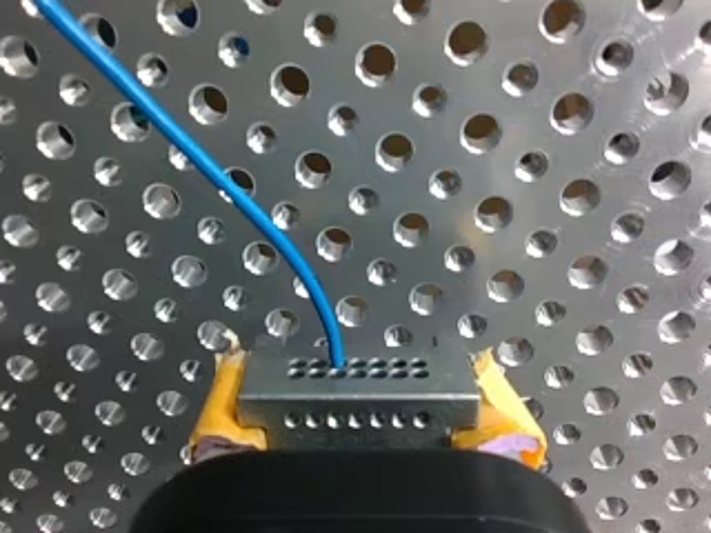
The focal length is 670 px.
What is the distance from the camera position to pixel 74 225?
174 millimetres

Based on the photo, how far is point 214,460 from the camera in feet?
0.294

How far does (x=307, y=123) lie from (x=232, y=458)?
91mm

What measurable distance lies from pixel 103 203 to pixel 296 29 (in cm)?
6.6

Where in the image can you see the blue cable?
(203, 161)

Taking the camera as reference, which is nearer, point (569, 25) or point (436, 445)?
point (436, 445)

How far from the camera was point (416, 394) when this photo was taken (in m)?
0.121

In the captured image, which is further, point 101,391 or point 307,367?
point 101,391

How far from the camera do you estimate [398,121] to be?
0.512 feet

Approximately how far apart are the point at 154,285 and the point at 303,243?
0.043 metres

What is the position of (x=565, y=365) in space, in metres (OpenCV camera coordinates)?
(0.057, 0.027, 0.181)

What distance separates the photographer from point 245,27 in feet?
0.491

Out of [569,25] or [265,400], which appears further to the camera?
[569,25]

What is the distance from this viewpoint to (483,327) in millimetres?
180

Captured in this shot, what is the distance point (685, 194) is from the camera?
15.9cm

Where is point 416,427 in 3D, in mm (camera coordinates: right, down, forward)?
(11, 30, 122)

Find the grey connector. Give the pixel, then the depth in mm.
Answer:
(356, 385), 124 mm

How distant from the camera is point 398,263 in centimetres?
17.2

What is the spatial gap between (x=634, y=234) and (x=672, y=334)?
0.104ft
